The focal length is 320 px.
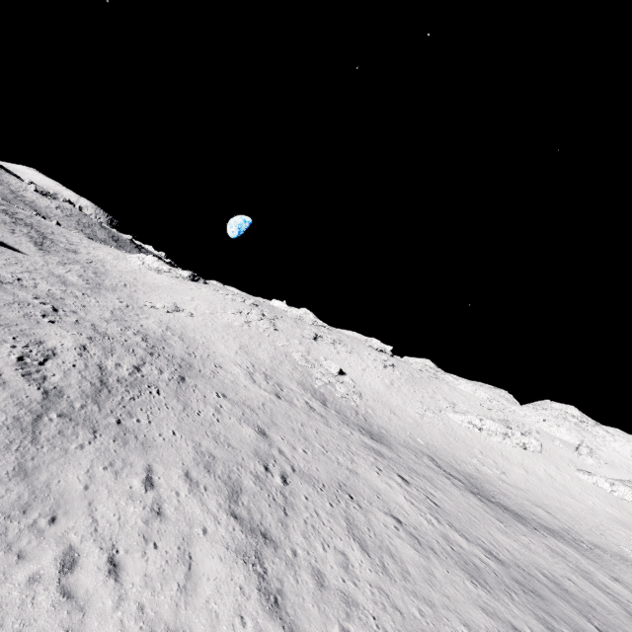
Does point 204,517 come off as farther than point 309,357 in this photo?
No

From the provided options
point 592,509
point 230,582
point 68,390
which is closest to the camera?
point 230,582

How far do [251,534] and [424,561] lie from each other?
7.87 meters

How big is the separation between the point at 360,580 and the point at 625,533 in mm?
35641

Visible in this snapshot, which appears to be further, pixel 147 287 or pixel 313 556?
pixel 147 287

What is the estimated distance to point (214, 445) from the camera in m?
15.0

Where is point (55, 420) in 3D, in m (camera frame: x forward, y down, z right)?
(11.80, 3.89, -9.71)

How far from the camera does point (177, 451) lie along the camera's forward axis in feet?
43.9

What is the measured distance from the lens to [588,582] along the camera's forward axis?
18141 mm

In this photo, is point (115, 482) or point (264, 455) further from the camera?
point (264, 455)

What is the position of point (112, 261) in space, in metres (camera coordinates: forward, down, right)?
(50.53, -8.76, -32.61)

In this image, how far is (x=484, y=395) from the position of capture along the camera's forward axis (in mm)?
56625

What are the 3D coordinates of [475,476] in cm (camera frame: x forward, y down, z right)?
(3069, 1558, 1549)

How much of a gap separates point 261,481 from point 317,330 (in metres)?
39.6

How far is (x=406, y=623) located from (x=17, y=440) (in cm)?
1386

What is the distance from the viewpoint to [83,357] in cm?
1711

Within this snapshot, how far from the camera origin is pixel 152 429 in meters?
14.1

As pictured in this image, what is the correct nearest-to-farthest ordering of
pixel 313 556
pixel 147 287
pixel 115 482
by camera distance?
pixel 115 482, pixel 313 556, pixel 147 287

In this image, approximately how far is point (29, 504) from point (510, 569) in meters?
20.2

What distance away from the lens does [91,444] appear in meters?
11.5

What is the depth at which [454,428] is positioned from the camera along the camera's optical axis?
41.1 m

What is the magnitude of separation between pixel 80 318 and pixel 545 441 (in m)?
57.8

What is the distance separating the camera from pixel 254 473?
14359 mm
